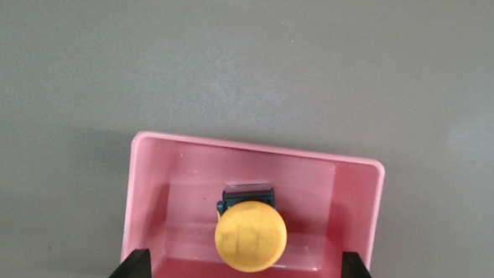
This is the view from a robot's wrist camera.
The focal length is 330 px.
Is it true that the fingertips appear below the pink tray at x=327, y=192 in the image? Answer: yes
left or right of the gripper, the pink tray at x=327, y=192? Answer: right
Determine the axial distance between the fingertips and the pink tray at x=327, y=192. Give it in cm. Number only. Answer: 9.5
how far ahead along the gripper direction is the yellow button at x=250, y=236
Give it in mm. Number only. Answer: 10
